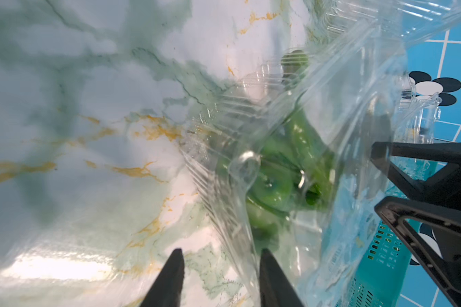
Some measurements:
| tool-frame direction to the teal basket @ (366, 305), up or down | down |
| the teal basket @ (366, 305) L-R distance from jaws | 0.249m to the right |
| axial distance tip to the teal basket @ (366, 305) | 0.156m |
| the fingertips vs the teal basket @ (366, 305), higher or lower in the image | higher |
